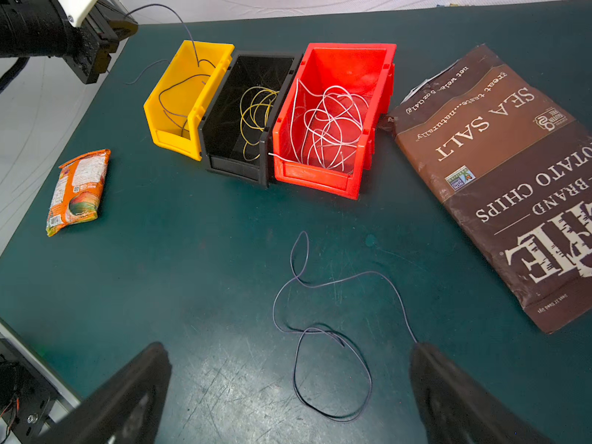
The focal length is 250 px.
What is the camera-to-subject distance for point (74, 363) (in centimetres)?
38.7

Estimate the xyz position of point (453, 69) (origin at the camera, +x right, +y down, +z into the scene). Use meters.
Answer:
(0.218, -0.199, 0.353)

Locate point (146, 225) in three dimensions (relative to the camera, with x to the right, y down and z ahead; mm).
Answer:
(-271, 5, 440)

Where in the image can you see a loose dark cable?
(319,333)

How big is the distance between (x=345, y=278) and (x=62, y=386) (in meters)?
0.47

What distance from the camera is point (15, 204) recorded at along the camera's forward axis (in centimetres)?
56.3

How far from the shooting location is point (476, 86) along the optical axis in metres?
0.33

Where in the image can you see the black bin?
(238, 169)

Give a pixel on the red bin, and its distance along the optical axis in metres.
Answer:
[314,176], 0.339 metres

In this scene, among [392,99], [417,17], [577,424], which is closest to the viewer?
[577,424]

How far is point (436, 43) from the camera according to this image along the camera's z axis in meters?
0.41

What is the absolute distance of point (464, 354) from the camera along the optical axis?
26.7cm

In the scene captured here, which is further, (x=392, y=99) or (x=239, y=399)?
(x=392, y=99)

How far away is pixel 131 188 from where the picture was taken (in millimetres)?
483

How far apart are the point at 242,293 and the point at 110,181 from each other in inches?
15.51

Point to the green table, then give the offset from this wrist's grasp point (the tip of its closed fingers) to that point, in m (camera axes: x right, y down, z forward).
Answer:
(191, 249), offset (-0.167, -0.007, 0.301)

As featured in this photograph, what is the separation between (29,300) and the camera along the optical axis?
1.506ft

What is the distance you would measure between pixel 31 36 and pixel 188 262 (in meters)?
0.29

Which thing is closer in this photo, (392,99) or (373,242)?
(373,242)

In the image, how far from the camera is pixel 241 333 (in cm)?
33.2

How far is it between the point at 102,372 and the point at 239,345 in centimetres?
23.1
